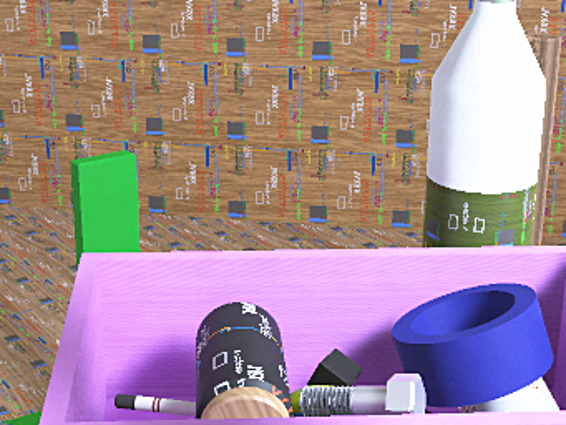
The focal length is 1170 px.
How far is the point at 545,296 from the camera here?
89.9cm

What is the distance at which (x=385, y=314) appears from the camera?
0.896 metres

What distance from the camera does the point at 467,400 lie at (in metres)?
0.788

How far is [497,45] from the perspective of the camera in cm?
88.3

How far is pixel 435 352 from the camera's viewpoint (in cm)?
78.6

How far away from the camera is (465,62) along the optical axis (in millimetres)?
890

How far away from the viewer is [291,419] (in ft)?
2.144

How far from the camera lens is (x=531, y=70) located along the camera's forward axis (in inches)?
35.13

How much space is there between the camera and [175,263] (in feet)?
2.854
